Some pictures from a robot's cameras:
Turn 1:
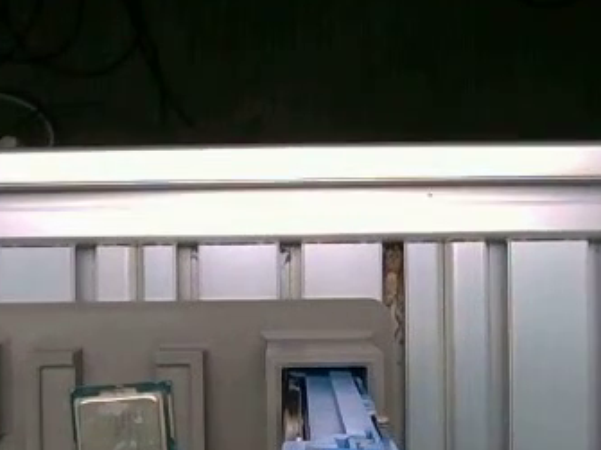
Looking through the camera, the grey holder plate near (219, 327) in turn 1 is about 10.5 inches away.
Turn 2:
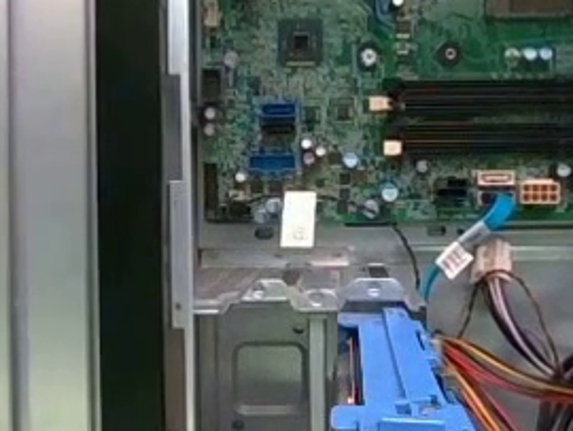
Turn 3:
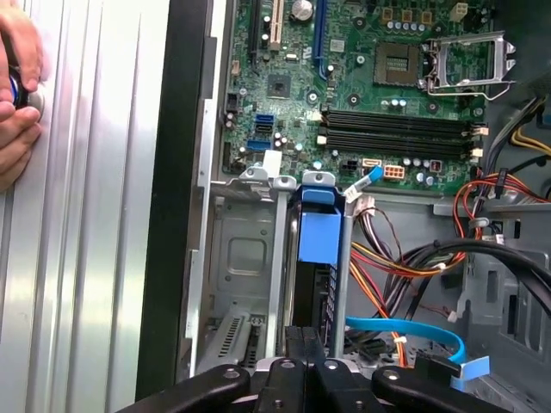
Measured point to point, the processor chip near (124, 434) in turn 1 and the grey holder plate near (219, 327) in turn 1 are 2.0 inches apart.
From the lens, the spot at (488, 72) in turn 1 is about 44.6 inches away.
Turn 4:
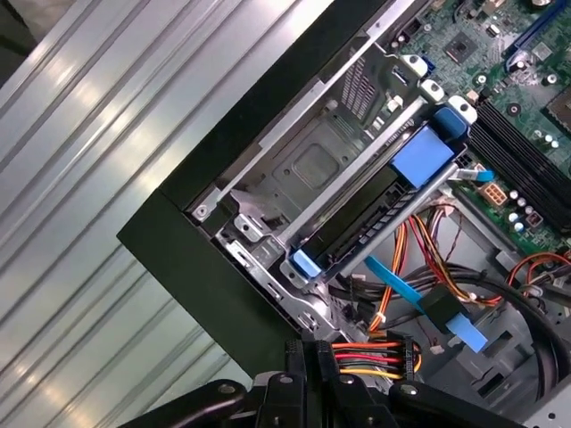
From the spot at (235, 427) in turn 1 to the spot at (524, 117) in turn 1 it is 38.5 inches.
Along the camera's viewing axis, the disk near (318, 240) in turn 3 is 7.2 inches out.
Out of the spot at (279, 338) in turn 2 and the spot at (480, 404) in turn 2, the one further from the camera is the spot at (279, 338) in turn 2.
